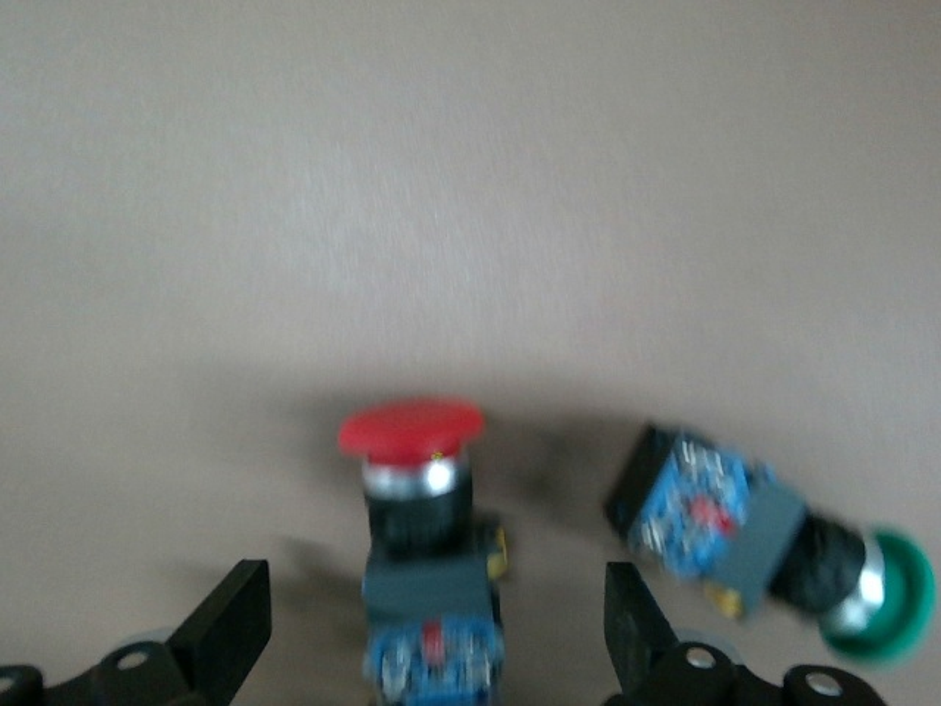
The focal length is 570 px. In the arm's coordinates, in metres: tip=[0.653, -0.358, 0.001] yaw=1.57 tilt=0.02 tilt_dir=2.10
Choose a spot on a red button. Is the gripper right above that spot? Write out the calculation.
Red button: at (406, 433)
Spot straight below the gripper: (439, 574)
Gap right in the picture ≈ -0.007 m
Gap up in the picture ≈ 0.045 m
Picture right, in the arm's axes = (cos(yaw), sin(yaw)) = (cos(1.57), sin(1.57)) = (0.001, 1.000)
Picture up, in the arm's axes = (-sin(yaw), cos(yaw)) = (-1.000, 0.001)
Move = gap right * picture right + gap up * picture up = -0.007 * (0.001, 1.000) + 0.045 * (-1.000, 0.001) = (-0.045, -0.007) m
New position = tip + move = (0.653, -0.358) + (-0.045, -0.007) = (0.608, -0.365) m
Distance to move = sqrt((-0.045)^2 + (-0.007)^2) = 0.046 m
Lined up (within 0.02 m)? 0.046 >= 0.02, so no
